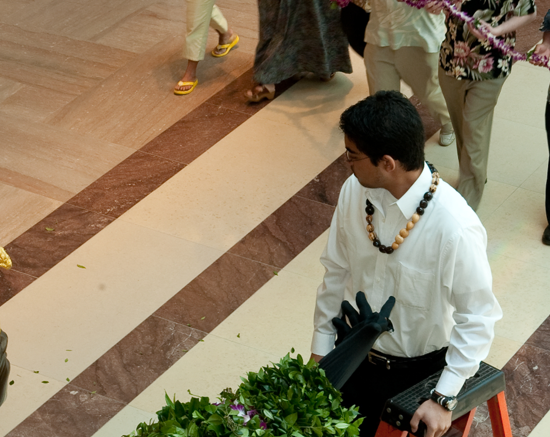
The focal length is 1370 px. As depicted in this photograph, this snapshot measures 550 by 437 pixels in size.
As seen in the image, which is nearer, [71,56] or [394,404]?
[394,404]

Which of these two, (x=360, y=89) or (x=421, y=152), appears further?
(x=360, y=89)

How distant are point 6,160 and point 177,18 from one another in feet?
6.29

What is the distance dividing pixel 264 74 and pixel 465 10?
175 centimetres

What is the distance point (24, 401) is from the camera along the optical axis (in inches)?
229

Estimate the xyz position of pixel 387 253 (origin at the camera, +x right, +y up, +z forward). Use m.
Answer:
(0.30, -0.09, 3.64)

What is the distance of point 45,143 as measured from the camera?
7.62 metres

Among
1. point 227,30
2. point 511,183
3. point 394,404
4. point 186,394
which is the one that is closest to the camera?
point 394,404

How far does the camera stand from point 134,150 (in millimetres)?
7536

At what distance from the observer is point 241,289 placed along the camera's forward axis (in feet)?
21.0

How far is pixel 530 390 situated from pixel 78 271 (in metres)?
2.24

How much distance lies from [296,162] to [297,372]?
4731 mm

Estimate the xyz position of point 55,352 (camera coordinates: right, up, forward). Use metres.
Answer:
(-0.97, -0.60, 6.07)

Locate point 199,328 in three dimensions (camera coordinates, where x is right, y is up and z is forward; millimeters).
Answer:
(-342, -497, 6162)

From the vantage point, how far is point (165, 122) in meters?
7.78

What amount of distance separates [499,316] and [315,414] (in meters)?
1.01

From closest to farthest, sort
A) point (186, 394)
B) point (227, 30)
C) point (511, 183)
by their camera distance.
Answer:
point (186, 394)
point (511, 183)
point (227, 30)

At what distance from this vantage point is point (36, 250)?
6737 mm

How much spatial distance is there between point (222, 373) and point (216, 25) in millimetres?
3062

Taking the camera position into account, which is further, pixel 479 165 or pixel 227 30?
pixel 227 30

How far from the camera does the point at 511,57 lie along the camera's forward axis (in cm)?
645

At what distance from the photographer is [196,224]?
6878mm

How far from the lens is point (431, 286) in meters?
3.64
